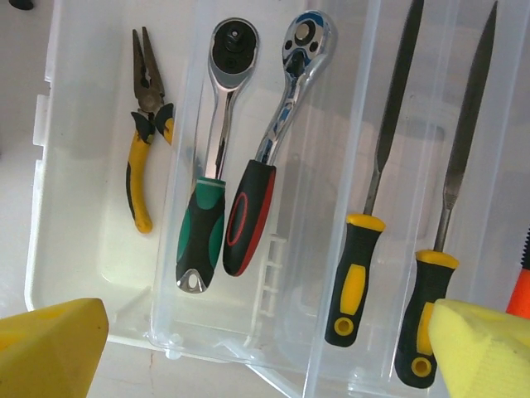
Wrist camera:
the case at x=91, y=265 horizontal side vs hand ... left
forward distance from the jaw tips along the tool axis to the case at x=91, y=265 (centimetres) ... 15
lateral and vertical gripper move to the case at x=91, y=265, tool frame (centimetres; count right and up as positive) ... -15, -10
